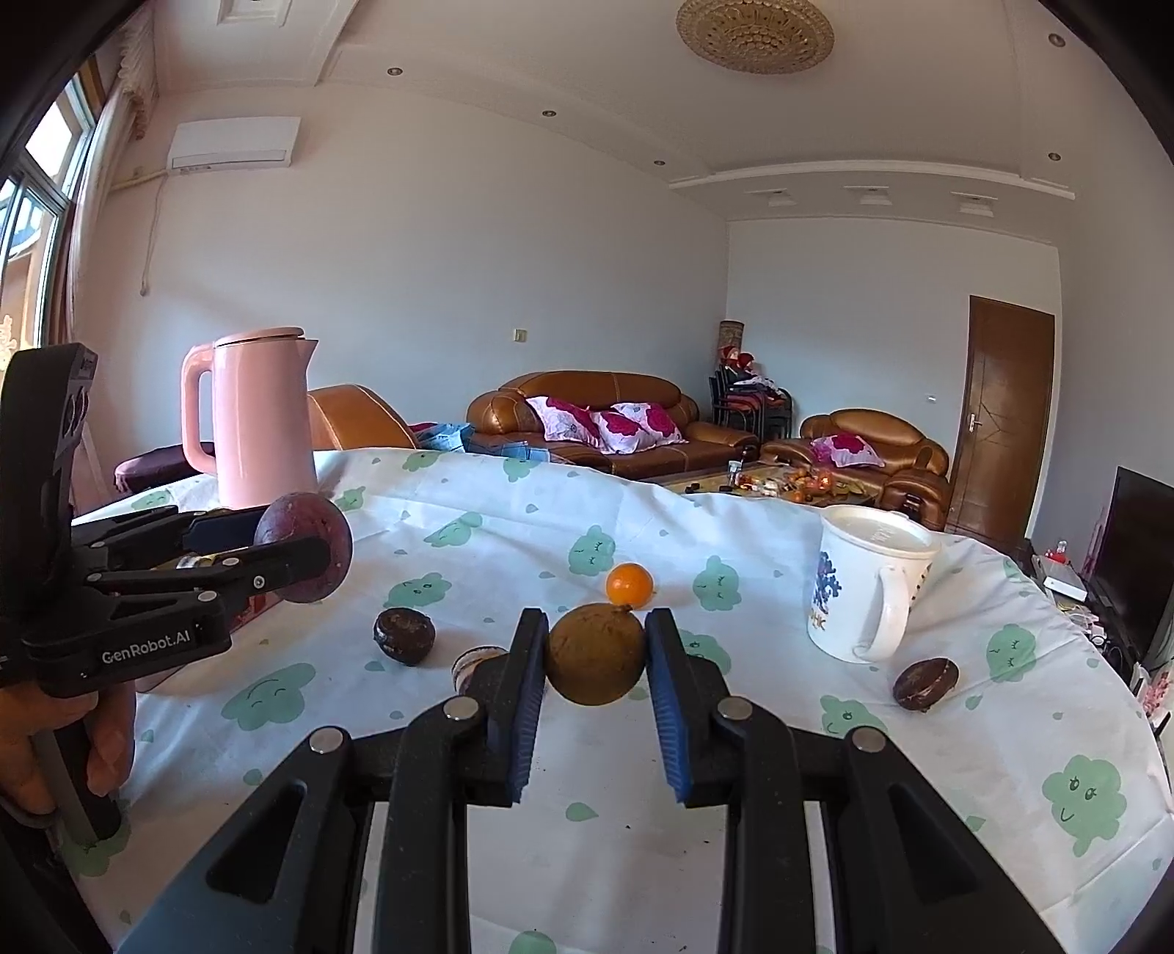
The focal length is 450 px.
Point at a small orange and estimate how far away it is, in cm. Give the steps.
Pixel: (629, 584)
Opposite edges: (605, 580), (654, 590)
Apparent span = √((654 - 605)² + (590 - 580)²) = 50 px
True span ≈ 3.9 cm
Depth = focal length × true span / apparent span = 450 × 3.9 / 50 = 35.1 cm
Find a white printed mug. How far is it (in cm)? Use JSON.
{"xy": [870, 588], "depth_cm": 25.5}
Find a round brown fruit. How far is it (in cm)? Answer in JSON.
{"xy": [596, 654], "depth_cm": 10.2}
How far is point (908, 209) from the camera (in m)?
2.586
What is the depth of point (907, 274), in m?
2.965
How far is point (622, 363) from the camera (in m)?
3.669
